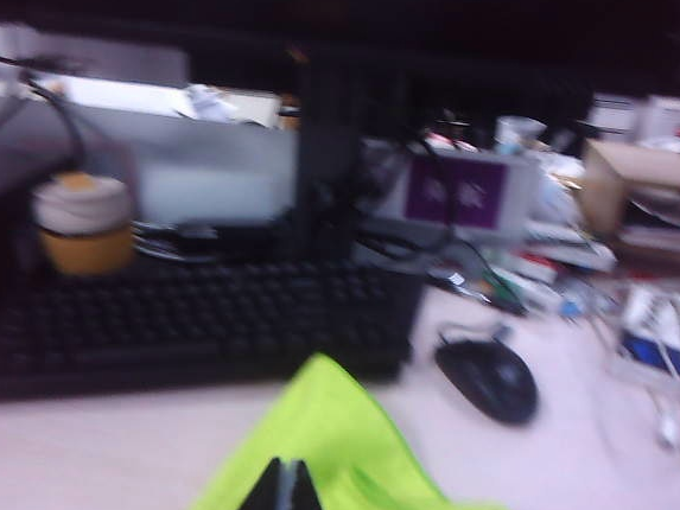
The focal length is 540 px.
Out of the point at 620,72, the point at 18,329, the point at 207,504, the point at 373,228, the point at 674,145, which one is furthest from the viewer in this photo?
the point at 674,145

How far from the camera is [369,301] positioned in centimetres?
52.0

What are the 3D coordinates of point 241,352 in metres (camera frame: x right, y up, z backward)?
(-0.083, -0.082, -0.454)

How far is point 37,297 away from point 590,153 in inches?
28.34

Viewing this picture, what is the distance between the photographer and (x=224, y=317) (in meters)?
0.486

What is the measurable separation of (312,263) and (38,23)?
335 mm

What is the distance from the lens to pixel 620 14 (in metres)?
0.389

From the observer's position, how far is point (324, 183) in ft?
1.900

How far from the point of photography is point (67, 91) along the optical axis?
2.386 ft

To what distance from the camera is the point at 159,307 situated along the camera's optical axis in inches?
19.39

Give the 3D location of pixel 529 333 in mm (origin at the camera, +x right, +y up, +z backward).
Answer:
(203, -84, -578)

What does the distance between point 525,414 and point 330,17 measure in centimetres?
35.9

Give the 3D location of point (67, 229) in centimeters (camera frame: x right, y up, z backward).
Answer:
(-25.9, 2.4, -51.3)

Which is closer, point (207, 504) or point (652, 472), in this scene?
point (207, 504)

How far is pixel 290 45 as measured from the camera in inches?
17.69

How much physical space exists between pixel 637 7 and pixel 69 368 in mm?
506

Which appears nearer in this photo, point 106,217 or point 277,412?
point 277,412

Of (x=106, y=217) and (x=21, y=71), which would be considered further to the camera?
(x=21, y=71)

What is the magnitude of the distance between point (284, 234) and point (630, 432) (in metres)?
0.395

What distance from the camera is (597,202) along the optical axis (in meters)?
0.727

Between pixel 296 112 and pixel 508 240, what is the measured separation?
0.293m

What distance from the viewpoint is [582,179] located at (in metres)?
0.787

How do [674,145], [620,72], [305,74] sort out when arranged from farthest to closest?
[674,145] > [305,74] > [620,72]
